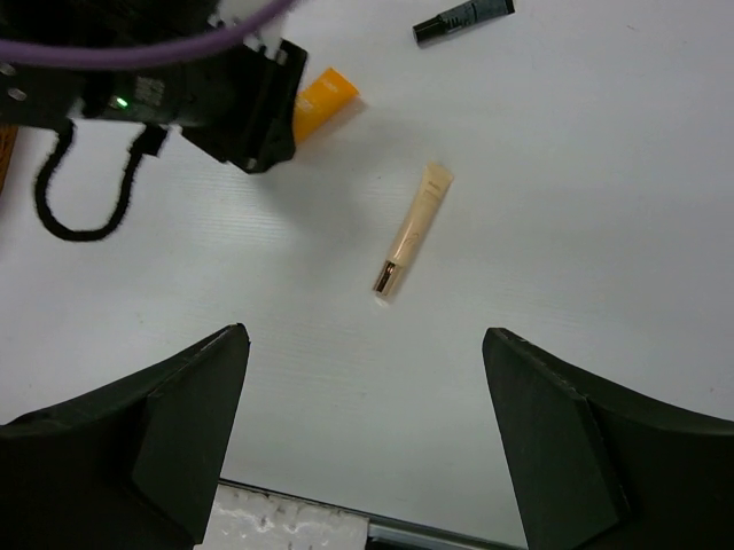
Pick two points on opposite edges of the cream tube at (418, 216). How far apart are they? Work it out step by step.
Real size ≈ 12.6 cm
Edge pixels: (381, 296), (442, 166)
Size in the image = √((442 - 381)² + (296 - 166)²) = 144 px
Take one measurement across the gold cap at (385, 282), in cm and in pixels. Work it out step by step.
Real size ≈ 2.9 cm
Edge pixels: (380, 294), (395, 263)
Size in the image = √((395 - 380)² + (294 - 263)²) = 34 px
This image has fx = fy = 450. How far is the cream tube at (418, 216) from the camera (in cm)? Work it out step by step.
Depth = focal length × real size / size in the image = 450 × 12.6 / 144 = 39.4 cm
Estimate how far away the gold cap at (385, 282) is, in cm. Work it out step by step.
Depth = focal length × real size / size in the image = 450 × 2.9 / 34 = 38.4 cm
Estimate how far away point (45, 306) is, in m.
0.451
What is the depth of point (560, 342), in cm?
36.4
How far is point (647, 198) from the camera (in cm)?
37.2
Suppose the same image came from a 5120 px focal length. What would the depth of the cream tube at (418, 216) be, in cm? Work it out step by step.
Depth = focal length × real size / size in the image = 5120 × 12.6 / 144 = 448.0 cm
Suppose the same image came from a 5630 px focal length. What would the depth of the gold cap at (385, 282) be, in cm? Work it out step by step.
Depth = focal length × real size / size in the image = 5630 × 2.9 / 34 = 480.2 cm
